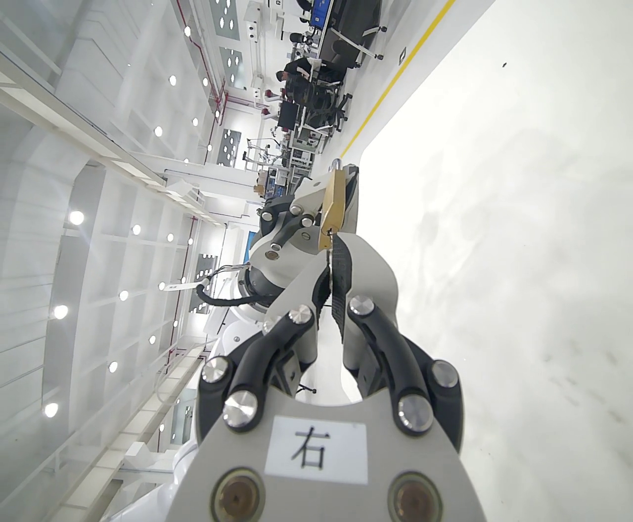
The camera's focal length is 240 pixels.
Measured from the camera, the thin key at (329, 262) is 5 in away.
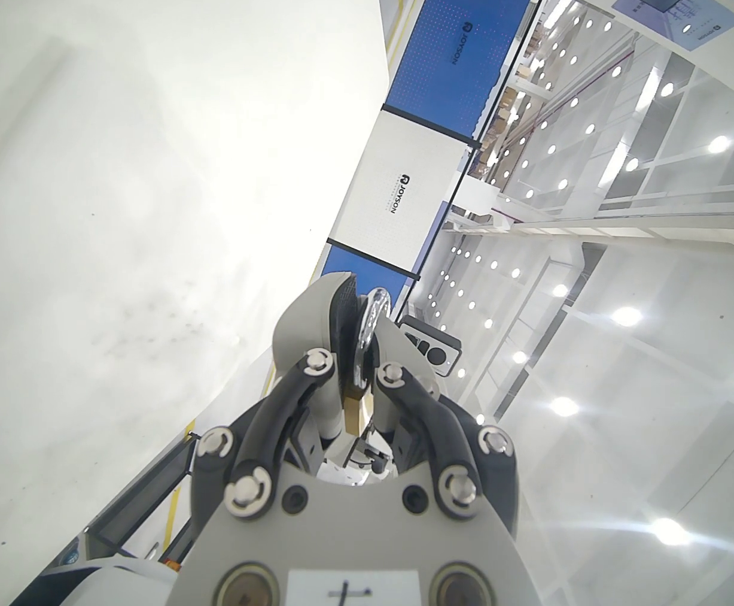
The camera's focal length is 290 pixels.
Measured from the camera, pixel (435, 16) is 92 in away.
